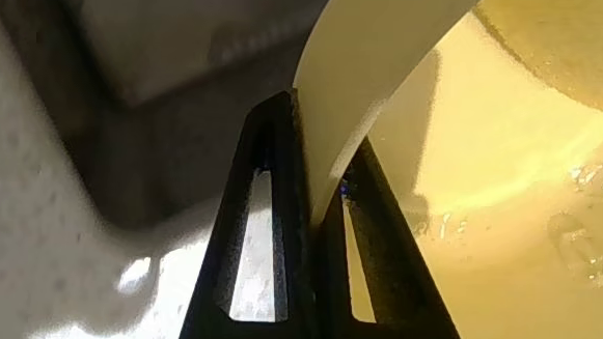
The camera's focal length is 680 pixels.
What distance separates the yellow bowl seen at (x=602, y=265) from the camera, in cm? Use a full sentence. In camera coordinates, the yellow bowl seen at (x=602, y=265) has a depth of 16.9 cm.
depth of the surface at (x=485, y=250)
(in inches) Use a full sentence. In camera coordinates, the surface at (x=485, y=250) has a depth of 6.9 in.
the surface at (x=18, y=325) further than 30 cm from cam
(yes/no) No
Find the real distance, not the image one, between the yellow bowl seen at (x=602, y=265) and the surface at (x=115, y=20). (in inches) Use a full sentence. A straight line from the yellow bowl seen at (x=602, y=265) to the surface at (x=115, y=20) would be 11.5 in long.
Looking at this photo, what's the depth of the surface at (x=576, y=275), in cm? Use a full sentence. The surface at (x=576, y=275) lies at roughly 17.0 cm from the camera.
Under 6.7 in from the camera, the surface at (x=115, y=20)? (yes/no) No
